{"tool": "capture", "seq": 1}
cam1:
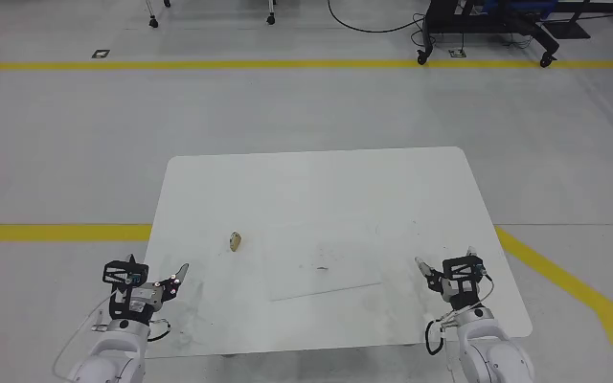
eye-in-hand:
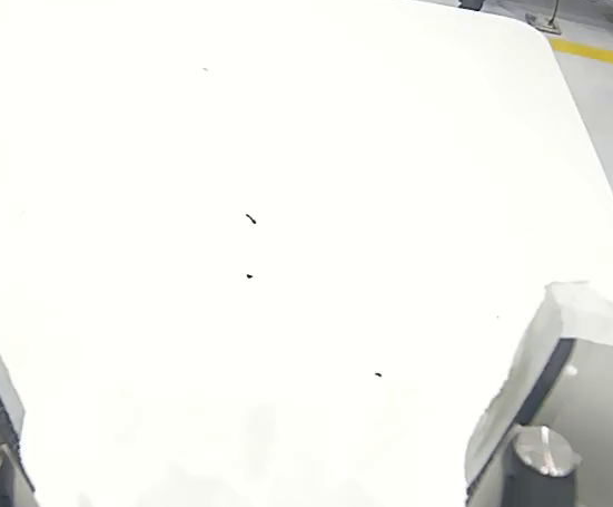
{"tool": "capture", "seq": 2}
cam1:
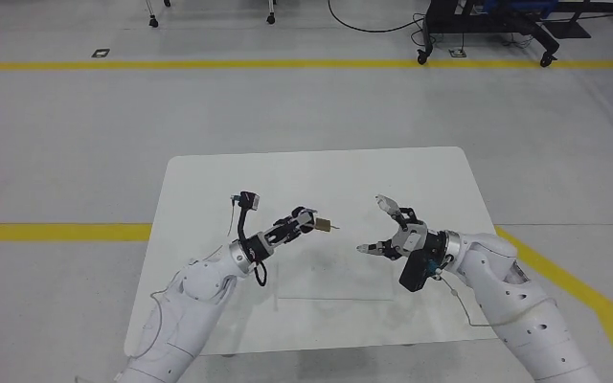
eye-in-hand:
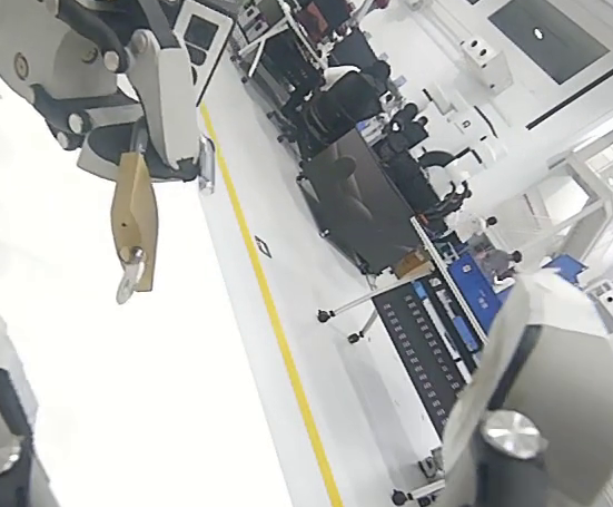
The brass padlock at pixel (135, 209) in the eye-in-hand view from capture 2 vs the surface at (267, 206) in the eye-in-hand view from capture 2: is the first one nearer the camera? yes
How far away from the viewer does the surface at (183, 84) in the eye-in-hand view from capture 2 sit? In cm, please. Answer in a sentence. The depth is 21.8 cm.
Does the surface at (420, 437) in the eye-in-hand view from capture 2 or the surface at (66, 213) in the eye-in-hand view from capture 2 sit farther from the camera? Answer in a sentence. The surface at (420, 437) in the eye-in-hand view from capture 2 lies farther out.
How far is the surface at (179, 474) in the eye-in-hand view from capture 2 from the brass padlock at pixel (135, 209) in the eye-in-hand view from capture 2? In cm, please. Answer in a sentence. It's about 28.8 cm.
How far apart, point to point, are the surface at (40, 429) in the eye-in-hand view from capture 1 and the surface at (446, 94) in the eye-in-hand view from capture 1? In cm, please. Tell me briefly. Somewhere around 34.3 cm.
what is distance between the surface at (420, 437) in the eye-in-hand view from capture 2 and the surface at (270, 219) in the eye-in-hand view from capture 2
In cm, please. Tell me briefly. Estimated: 181.7 cm.
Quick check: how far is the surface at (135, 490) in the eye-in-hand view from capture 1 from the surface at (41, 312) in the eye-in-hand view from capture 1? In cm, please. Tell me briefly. 9.0 cm or so.
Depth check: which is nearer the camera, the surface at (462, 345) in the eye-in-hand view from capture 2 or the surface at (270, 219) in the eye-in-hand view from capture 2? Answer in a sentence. The surface at (462, 345) in the eye-in-hand view from capture 2 is closer.
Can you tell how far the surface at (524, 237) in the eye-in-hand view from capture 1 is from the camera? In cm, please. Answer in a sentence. I'd say 32.4 cm.
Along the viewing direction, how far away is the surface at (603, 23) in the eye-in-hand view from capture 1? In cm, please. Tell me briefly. Somewhere near 230.4 cm.
